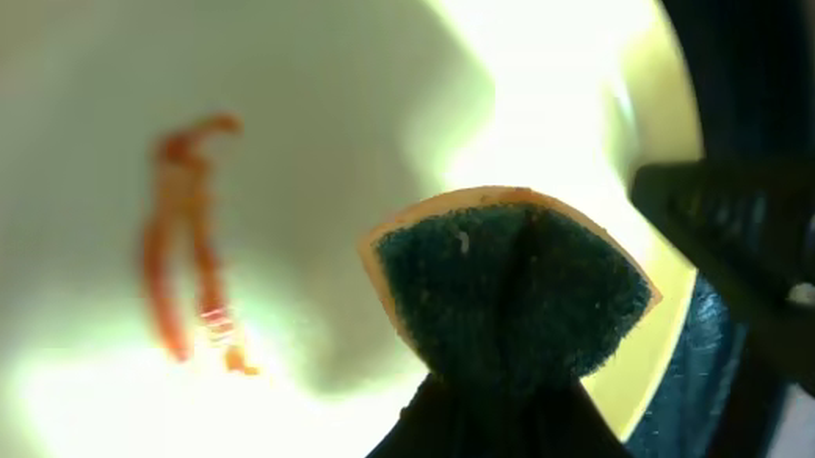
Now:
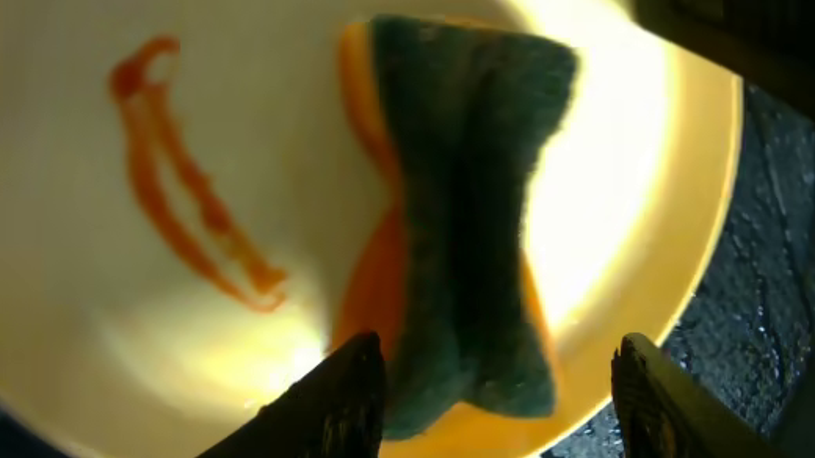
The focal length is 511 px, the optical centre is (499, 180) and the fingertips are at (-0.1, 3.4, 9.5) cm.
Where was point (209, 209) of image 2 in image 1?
[209, 293]
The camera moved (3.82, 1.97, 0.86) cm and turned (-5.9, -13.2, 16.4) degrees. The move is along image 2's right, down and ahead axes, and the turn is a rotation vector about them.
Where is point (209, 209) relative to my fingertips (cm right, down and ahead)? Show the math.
Same point in image 1: (209, 293)
Lens distortion: small
With the camera's turn undone = (209, 293) rotated by (5.9, 13.2, -16.4) degrees = (383, 285)
Disparity in x = 383 - 209 = 174 px
Pixels from centre = 383 - 499 = -116 px
Depth = (focal length * move right - pixels from centre * move ahead) / disparity = (511 * 3.82 - (-116) * 0.86) / 174 = (1952.02 - (-99.76)) / 174 = 2051.78 / 174 = 11.8 cm
Right of the camera = (x - centre x) * depth / focal length = (209 - 499) * 11.8 / 511 = -6.7 cm
Down from the camera = (y - centre y) * depth / focal length = (209 - 180) * 11.8 / 511 = 0.7 cm
From the fingertips = (right, down, depth) - fingertips = (-6.7, 0.7, 11.8) - (-0.1, 3.4, 9.5) = (-6.6, -2.7, 2.3) cm
Between the fingers? no
